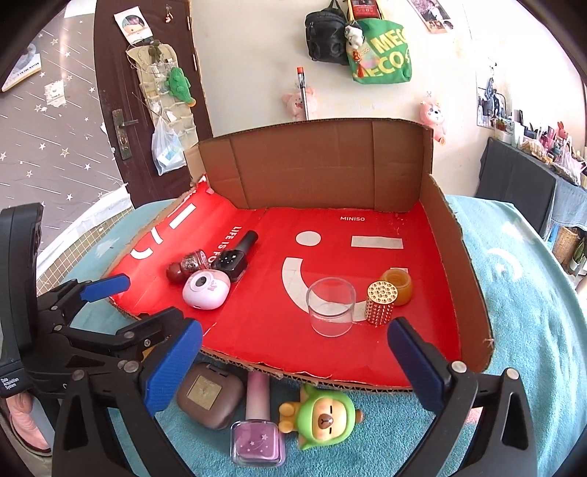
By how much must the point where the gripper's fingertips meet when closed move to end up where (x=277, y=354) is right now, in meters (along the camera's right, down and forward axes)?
(-0.015, 0.045, 0.042)

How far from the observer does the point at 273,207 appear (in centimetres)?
36.7

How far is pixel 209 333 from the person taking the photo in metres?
0.19

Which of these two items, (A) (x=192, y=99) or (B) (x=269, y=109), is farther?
(B) (x=269, y=109)

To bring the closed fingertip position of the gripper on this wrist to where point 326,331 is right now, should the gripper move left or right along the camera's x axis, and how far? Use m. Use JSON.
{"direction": "right", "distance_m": 0.025}

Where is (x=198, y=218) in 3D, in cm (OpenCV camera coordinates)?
(-15.4, -5.9, 33.7)

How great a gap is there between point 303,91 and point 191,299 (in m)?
1.22

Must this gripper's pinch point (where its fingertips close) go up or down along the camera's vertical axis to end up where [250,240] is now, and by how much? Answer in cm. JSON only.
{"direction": "up", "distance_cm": 5.4}

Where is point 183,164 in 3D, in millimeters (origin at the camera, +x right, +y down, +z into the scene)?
(-606, -494, 1052)

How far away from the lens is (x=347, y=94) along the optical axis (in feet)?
3.33

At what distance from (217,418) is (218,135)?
1.65 m

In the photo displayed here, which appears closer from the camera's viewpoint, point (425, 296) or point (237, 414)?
point (237, 414)

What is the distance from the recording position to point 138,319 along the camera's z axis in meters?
0.17

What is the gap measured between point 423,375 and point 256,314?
164 millimetres

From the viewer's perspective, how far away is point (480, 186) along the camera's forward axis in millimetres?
1048

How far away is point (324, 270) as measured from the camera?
0.24 meters

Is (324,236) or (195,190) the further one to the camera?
(195,190)

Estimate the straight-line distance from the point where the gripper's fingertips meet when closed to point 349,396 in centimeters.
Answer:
7.9

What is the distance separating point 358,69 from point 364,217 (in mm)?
1007

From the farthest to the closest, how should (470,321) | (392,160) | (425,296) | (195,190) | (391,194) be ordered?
1. (195,190)
2. (391,194)
3. (392,160)
4. (425,296)
5. (470,321)

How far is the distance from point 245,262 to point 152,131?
1.14 m

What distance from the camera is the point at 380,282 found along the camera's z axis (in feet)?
0.59

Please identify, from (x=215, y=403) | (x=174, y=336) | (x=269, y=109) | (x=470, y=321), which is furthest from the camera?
(x=269, y=109)

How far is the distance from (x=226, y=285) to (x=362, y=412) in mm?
171

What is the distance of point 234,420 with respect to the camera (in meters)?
0.13

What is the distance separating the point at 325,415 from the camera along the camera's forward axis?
0.348 feet

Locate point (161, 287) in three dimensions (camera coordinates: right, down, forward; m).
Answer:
(-0.169, 0.042, 0.249)
